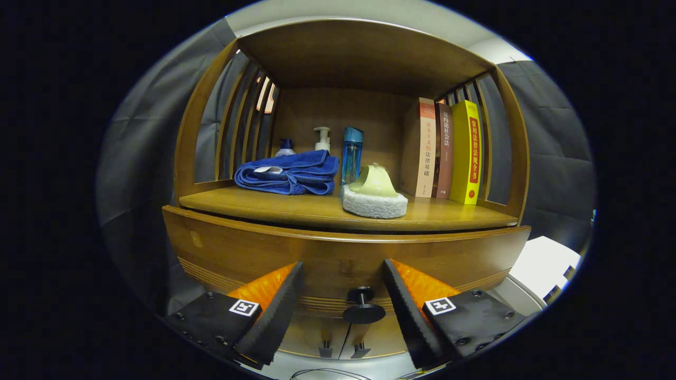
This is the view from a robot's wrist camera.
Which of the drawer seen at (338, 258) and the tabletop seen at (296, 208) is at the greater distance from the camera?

the tabletop

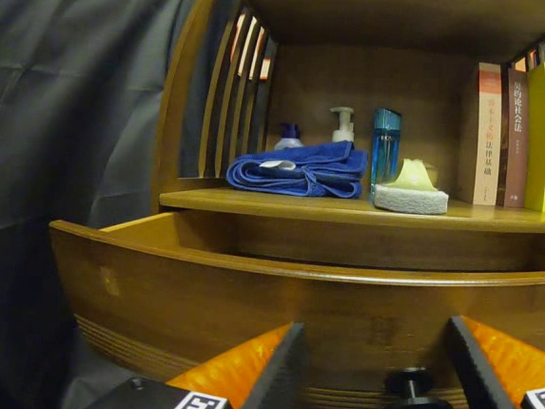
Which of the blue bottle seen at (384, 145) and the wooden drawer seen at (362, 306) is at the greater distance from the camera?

the blue bottle

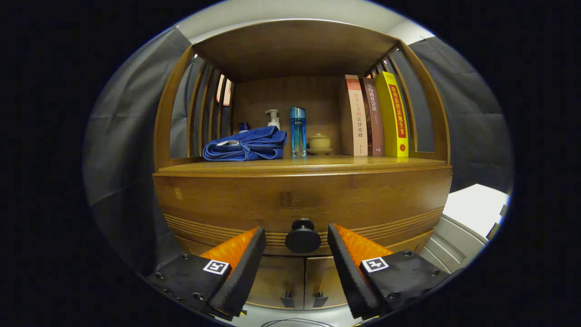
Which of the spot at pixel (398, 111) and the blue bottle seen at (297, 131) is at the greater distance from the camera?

the blue bottle seen at (297, 131)

